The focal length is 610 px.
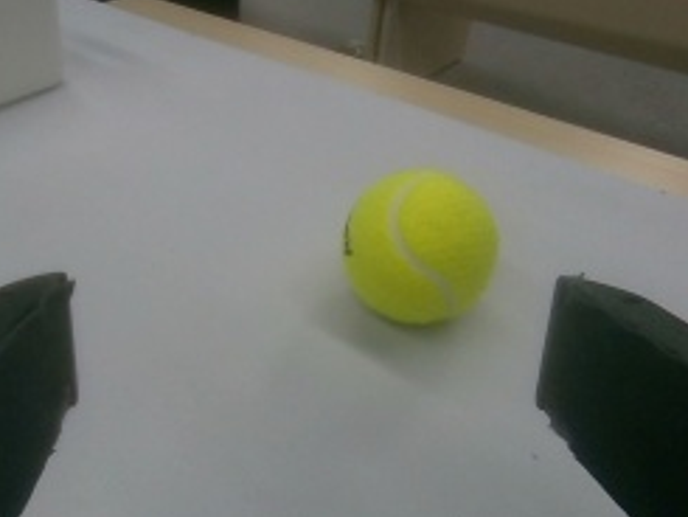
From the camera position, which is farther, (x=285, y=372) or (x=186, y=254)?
(x=186, y=254)

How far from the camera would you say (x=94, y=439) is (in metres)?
0.220

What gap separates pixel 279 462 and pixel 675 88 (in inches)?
98.44

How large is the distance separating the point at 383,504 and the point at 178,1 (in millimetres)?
1554

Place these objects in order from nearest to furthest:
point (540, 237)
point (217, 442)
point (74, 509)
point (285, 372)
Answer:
1. point (74, 509)
2. point (217, 442)
3. point (285, 372)
4. point (540, 237)

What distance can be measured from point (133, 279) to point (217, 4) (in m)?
1.406

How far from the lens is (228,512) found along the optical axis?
20.7cm

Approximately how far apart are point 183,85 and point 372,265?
11.21 inches

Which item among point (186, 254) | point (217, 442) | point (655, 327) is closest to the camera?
point (655, 327)

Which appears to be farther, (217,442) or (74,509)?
(217,442)

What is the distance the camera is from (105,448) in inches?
8.58

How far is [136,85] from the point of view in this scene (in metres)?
0.457

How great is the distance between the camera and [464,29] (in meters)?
2.294

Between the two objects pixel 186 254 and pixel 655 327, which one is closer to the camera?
pixel 655 327

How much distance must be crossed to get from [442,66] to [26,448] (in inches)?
91.62

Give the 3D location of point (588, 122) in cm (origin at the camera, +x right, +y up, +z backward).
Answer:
(75.5, 42.8, -205.8)

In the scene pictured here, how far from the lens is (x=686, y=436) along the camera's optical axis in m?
0.077

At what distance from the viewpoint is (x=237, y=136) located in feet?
1.335

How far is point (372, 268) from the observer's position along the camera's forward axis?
25.5 centimetres

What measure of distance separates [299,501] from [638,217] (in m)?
0.266

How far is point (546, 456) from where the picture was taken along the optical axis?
0.243 meters

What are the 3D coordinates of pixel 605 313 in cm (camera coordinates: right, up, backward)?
(3.5, -0.8, -9.0)

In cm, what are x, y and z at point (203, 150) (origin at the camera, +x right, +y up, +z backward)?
(-9.2, 7.0, -38.8)
